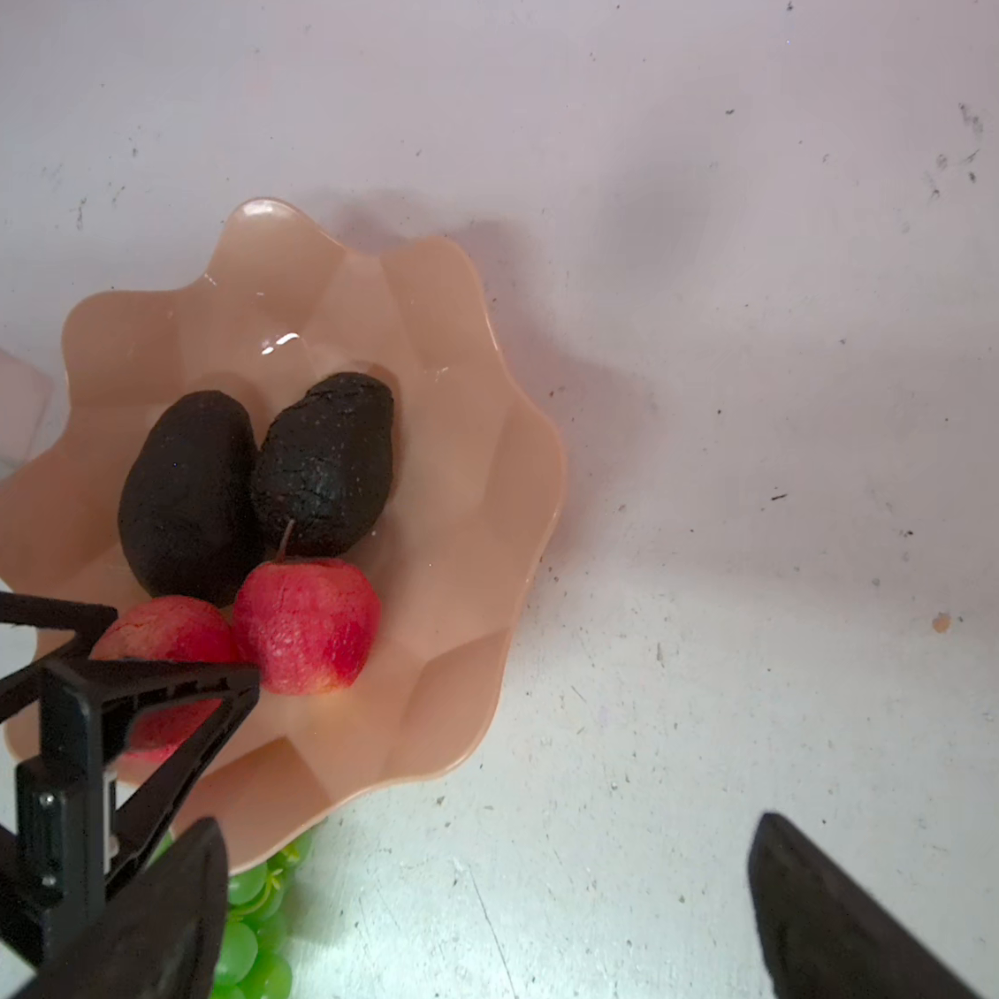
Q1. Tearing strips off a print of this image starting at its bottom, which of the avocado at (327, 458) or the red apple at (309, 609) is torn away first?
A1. The red apple.

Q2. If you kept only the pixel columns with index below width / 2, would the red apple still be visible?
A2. Yes.

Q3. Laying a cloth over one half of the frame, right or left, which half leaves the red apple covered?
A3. Left.

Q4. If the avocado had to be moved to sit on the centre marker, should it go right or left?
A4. Right.

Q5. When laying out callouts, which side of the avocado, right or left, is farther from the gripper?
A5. Left.

